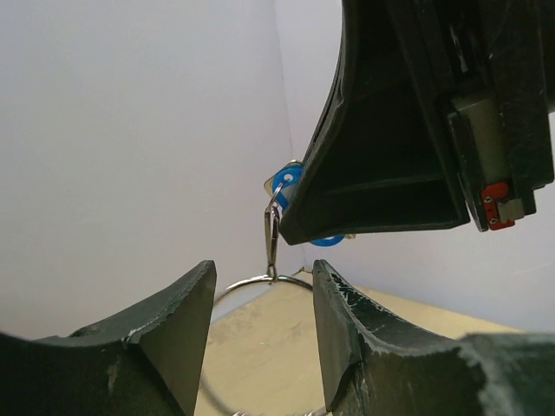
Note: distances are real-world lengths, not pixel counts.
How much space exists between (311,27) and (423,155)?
776 millimetres

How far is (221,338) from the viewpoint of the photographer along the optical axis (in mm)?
677

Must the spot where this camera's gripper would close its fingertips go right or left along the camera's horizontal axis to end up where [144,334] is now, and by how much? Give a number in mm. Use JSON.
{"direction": "left", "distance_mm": 20}

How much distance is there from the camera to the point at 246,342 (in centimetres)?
65.4

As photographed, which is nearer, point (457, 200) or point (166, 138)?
point (457, 200)

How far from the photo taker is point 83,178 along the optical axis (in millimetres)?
571

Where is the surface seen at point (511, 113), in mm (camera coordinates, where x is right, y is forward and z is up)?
(58, 85, 25)

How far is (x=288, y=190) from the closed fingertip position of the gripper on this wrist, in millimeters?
36

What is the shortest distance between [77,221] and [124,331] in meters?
0.591

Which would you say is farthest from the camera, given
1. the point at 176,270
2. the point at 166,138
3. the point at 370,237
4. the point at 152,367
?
the point at 370,237

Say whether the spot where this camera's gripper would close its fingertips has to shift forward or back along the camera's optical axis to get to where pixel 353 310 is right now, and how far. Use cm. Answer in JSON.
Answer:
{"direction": "back", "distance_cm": 5.7}

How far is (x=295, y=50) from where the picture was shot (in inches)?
32.55

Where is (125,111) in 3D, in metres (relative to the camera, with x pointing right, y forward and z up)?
(-0.284, 0.606, 0.181)

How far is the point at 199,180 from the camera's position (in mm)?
725

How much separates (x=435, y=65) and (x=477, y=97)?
0.014 m

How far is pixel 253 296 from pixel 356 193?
0.736 m

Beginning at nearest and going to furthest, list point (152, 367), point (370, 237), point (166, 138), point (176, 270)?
point (152, 367), point (166, 138), point (176, 270), point (370, 237)

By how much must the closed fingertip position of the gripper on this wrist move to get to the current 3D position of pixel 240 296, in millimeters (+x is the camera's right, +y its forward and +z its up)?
(-92, 671, -184)

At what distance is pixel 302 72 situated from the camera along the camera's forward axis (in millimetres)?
830

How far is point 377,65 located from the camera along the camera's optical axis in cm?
9.7

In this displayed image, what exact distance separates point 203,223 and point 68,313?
297 mm

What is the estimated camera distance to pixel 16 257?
0.517 m

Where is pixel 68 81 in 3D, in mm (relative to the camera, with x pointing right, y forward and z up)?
(-347, 540, 211)

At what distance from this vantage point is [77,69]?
1.796 ft

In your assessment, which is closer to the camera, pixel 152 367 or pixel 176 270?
pixel 152 367

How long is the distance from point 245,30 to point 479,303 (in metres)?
0.771

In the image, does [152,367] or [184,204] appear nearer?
[152,367]
